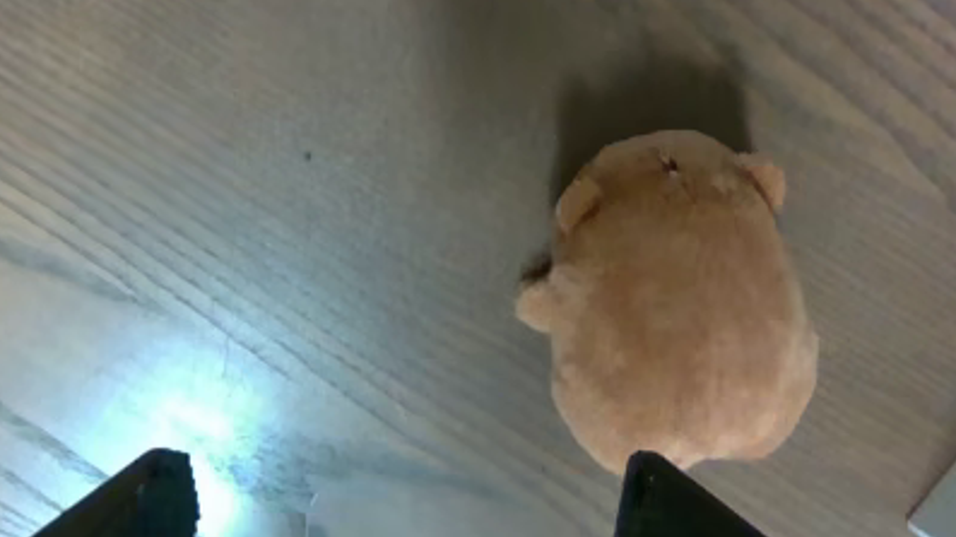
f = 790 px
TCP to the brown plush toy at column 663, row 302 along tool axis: 12 centimetres
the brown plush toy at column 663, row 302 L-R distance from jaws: Right 8 centimetres
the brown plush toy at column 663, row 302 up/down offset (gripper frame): Down 5 centimetres
